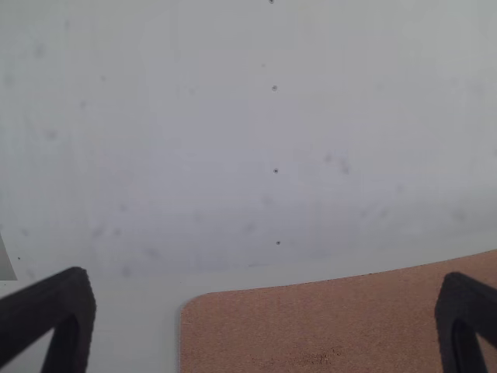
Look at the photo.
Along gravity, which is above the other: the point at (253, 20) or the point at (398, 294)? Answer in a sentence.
The one that's higher is the point at (253, 20).
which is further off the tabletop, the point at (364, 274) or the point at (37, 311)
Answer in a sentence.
The one that's higher is the point at (37, 311).
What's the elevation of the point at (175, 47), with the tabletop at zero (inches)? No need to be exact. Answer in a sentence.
Measured up from the tabletop, the point at (175, 47) is at 9 inches.
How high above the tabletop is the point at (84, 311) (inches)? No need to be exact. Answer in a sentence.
Measured up from the tabletop, the point at (84, 311) is at 10 inches.
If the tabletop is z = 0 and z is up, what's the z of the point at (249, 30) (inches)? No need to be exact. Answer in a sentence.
Relative to the tabletop, the height of the point at (249, 30) is 10 inches.
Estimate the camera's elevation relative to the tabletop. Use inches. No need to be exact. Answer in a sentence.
The camera is 12 inches above the tabletop.
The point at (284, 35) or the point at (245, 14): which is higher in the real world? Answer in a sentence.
Of the point at (284, 35) and the point at (245, 14), the point at (245, 14) is higher.
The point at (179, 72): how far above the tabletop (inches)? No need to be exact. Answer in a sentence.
The point at (179, 72) is 8 inches above the tabletop.
